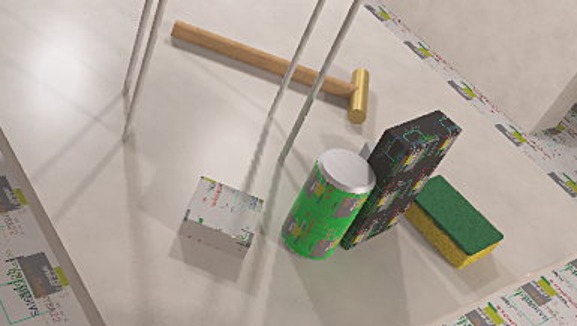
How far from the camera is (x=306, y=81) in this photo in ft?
3.50

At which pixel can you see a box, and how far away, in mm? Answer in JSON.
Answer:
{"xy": [400, 172], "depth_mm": 787}

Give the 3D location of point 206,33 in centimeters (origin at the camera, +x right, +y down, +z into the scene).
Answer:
(-12.1, -19.1, 104.5)

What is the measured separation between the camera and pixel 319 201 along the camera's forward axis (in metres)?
0.77

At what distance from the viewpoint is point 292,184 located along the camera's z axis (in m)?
0.91

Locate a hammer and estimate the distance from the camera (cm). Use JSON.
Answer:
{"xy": [279, 68], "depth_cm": 105.9}

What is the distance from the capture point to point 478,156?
3.623ft

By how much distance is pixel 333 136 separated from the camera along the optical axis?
101.5 cm

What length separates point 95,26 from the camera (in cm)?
100.7

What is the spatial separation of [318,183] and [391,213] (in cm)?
14.6

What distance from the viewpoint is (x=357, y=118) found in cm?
104.7

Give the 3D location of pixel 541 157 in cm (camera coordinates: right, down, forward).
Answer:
(78.6, -1.8, 235.9)

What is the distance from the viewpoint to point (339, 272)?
0.83 meters

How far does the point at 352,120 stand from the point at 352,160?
270 millimetres
